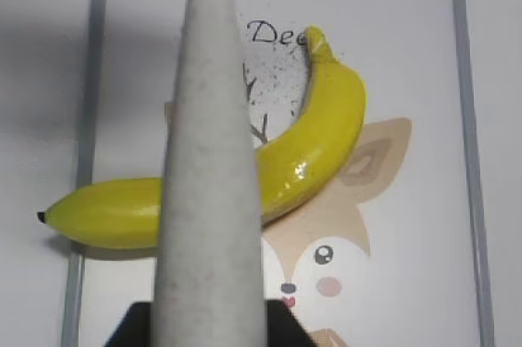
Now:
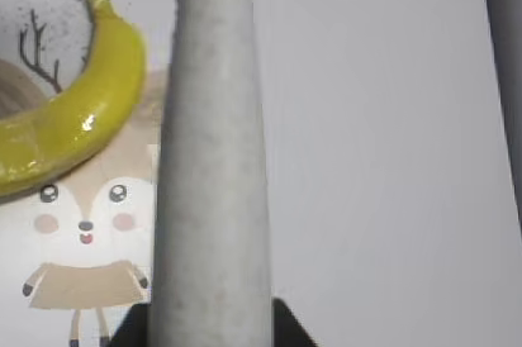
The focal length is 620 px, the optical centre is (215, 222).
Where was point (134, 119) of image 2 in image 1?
[345, 175]
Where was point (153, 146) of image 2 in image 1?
[362, 205]
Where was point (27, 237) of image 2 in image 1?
hidden
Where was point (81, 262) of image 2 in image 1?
hidden
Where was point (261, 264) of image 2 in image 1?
moved
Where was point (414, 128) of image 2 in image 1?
out of view
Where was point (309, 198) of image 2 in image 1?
out of view
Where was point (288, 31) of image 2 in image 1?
out of view
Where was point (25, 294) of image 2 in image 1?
out of view
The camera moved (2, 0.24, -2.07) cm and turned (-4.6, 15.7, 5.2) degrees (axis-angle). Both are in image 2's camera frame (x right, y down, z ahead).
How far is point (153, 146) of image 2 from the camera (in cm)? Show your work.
Same point in image 1: (362, 205)
Lens distortion: small
Without the rotation = (362, 205) rotated by (4.6, -15.7, -5.2) degrees = (186, 150)
Disparity in x = 186 - 153 = 33 px
Pixels from centre = 186 - 215 = -29 px
Depth = (focal length * move right - pixels from centre * move ahead) / disparity = (620 * 2 - (-29) * (-2.07)) / 33 = (1240 - 60.03) / 33 = 1179.97 / 33 = 35.8 cm
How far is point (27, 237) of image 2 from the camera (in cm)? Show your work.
Same point in image 1: hidden, so can't triangulate
Depth by eye ≈ 32.9 cm
